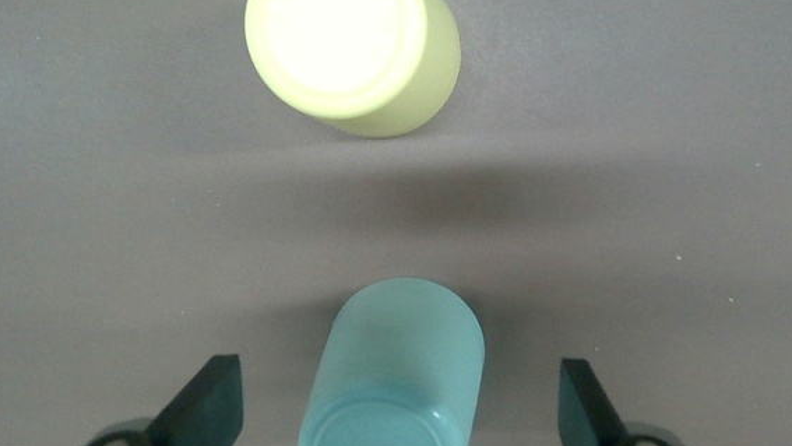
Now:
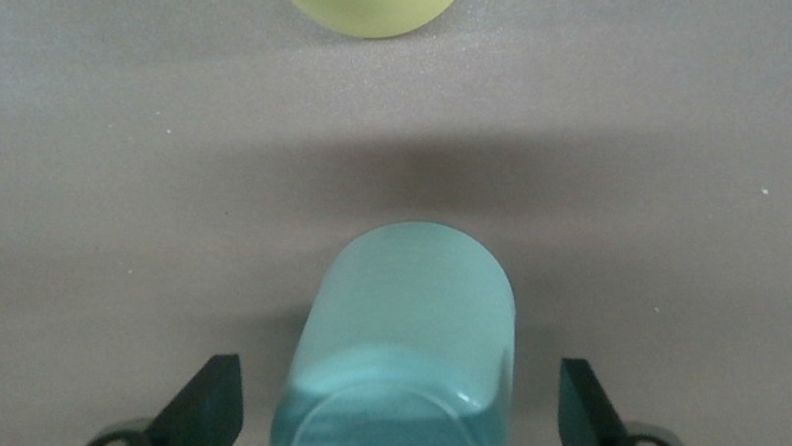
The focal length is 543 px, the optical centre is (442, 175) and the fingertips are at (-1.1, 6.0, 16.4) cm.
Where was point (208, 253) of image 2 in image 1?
[245, 298]
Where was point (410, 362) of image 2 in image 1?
[397, 389]
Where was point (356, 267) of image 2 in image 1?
[361, 314]
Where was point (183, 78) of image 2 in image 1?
[231, 165]
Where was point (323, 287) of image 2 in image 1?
[334, 328]
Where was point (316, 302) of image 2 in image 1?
[329, 339]
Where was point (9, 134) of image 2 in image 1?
[92, 204]
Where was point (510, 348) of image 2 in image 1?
[477, 376]
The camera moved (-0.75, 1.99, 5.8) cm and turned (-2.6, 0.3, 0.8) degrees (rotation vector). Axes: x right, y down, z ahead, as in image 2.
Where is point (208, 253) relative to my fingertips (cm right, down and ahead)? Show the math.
Match in image 1: (245, 298)
Lens distortion: small
Without the rotation = (245, 298) rotated by (2.6, -0.3, -0.8) degrees = (245, 275)
Disparity in x = 245 - 208 = 37 px
Pixels from centre = 245 - 442 = -197 px
Depth = (focal length * move right - pixels from centre * move ahead) / disparity = (543 * (-0.75) - (-197) * 5.8) / 37 = (-407.25 - (-1142.6)) / 37 = 735.35 / 37 = 19.9 cm
Right of the camera = (x - centre x) * depth / focal length = (208 - 442) * 19.9 / 543 = -8.6 cm
Down from the camera = (y - centre y) * depth / focal length = (253 - 175) * 19.9 / 543 = 2.9 cm
From the fingertips = (right, down, depth) - fingertips = (-8.6, 2.9, 19.9) - (-1.1, 6.0, 16.4) = (-7.5, -3.1, 3.5) cm
Would closing now pinch that exact spot? no
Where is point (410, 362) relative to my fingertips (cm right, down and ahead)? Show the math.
Match in image 1: (397, 389)
Lens distortion: small
Without the rotation = (397, 389) rotated by (2.6, -0.3, -0.8) degrees = (398, 362)
Disparity in x = 398 - 410 = -12 px
Pixels from centre = 398 - 442 = -44 px
Depth = (focal length * move right - pixels from centre * move ahead) / disparity = (543 * (-0.75) - (-44) * 5.8) / (-12) = (-407.25 - (-255.2)) / (-12) = -152.05 / (-12) = 12.7 cm
Right of the camera = (x - centre x) * depth / focal length = (410 - 442) * 12.7 / 543 = -0.7 cm
Down from the camera = (y - centre y) * depth / focal length = (362 - 175) * 12.7 / 543 = 4.4 cm
From the fingertips = (right, down, depth) - fingertips = (-0.7, 4.4, 12.7) - (-1.1, 6.0, 16.4) = (0.4, -1.6, -3.7) cm
Would closing now pinch that exact spot? no
